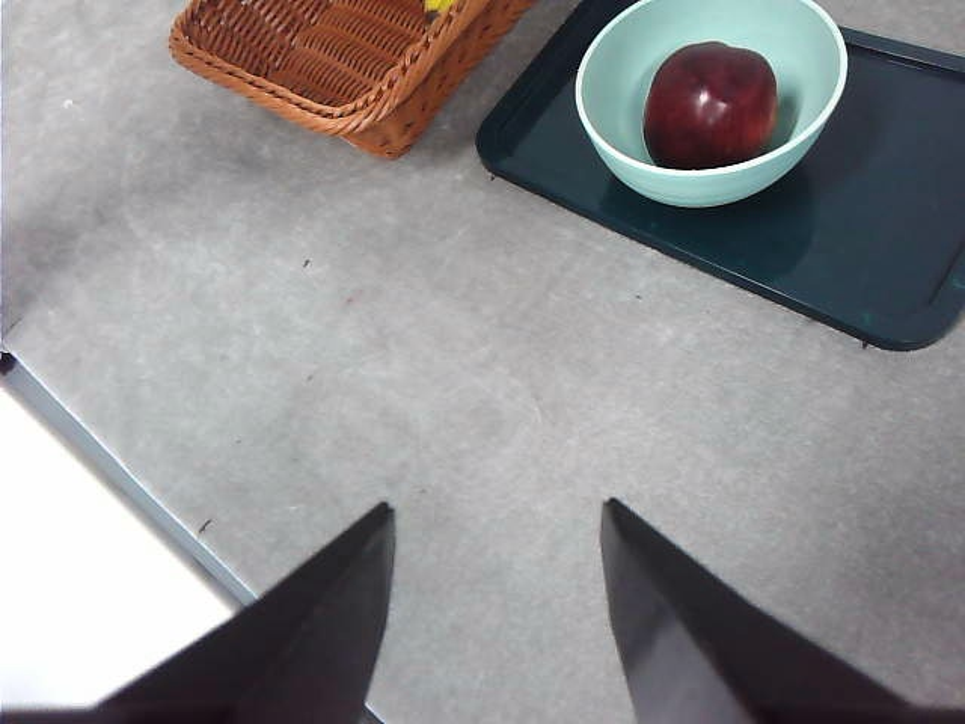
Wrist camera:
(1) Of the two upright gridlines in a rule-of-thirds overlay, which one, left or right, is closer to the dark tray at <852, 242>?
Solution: right
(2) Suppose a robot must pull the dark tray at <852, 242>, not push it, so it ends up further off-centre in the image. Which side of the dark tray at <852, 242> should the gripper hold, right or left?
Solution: right
